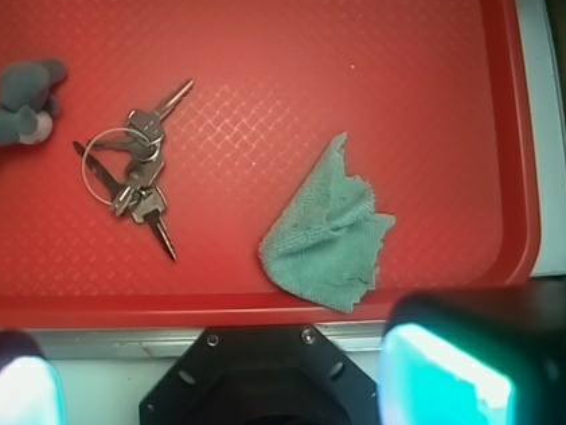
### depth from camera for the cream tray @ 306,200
I can't tell, because I don't see any cream tray.

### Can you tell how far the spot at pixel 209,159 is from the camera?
About 285 mm

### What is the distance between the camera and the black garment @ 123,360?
No black garment in view, so I can't say.

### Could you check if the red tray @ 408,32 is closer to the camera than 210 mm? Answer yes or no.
No

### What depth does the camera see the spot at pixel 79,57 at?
About 279 mm

